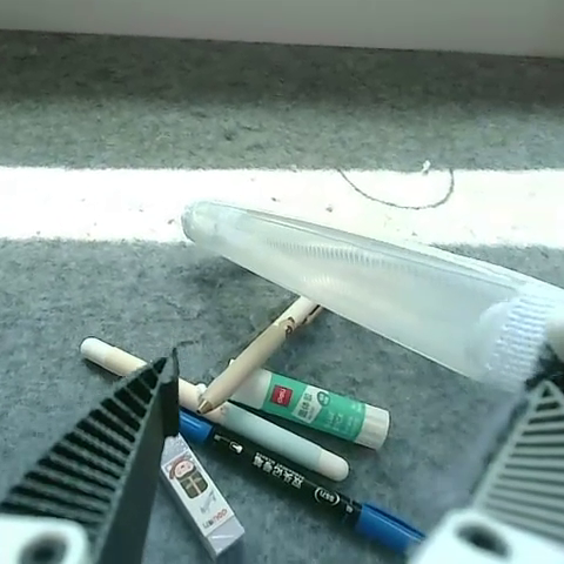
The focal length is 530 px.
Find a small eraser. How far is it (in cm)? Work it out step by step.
Pixel: (201, 494)
Edges: (180, 508), (215, 486)
Size in pixels = sqrt((215 - 180)^2 + (508 - 486)^2) = 41 px
True size: about 1.7 cm
Depth = focal length * true size / size in pixels = 530 * 1.7 / 41 = 22.0 cm
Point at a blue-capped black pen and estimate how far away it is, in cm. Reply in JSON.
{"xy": [302, 481], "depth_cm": 23.8}
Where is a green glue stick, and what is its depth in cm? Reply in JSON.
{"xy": [319, 409], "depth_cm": 25.3}
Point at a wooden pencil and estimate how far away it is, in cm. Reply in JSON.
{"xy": [259, 349], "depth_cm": 25.9}
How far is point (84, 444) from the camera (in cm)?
9.5
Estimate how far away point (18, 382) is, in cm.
26.3
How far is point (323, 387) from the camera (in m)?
0.28
